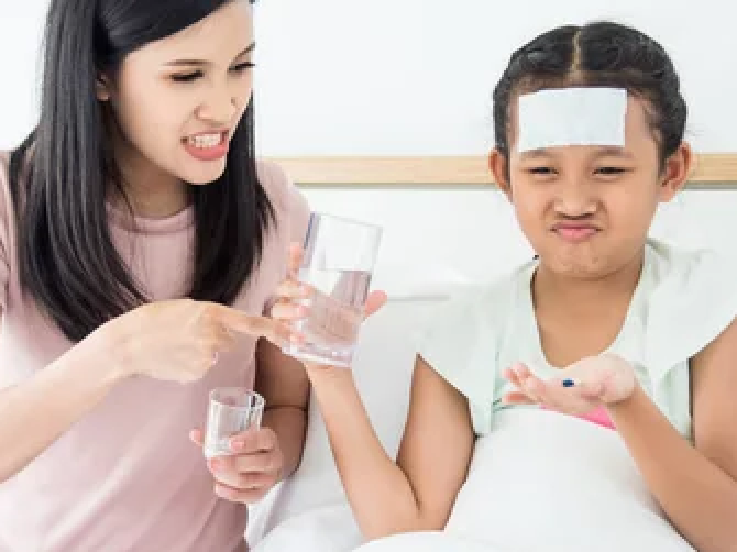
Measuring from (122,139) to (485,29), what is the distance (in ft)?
2.28

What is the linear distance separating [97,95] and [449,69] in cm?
73

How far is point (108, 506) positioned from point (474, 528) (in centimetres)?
44

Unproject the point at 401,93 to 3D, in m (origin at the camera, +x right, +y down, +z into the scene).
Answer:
(0.05, -0.29, 1.93)

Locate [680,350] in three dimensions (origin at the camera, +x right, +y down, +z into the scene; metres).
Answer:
(0.33, 0.08, 1.27)

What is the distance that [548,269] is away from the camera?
1.43m

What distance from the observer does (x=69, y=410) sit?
46.7 inches

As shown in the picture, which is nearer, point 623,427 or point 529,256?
point 623,427

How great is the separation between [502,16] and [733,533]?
95 centimetres

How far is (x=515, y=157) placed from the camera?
4.47 ft

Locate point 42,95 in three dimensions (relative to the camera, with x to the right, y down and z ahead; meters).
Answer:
(-0.36, -0.20, 1.31)

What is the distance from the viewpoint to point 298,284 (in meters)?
1.14

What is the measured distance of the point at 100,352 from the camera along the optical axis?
115 cm

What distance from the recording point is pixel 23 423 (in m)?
1.18

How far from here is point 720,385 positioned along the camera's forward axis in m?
1.26

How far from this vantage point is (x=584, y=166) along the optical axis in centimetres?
130

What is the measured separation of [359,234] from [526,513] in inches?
12.0

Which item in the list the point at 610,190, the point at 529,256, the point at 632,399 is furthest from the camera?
the point at 529,256

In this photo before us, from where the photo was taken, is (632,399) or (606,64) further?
(606,64)

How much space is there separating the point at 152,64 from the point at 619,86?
505 millimetres

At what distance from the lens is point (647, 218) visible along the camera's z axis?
1.34 meters

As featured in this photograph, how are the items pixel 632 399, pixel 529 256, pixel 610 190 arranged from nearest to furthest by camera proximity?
pixel 632 399 < pixel 610 190 < pixel 529 256

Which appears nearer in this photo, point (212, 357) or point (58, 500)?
point (212, 357)
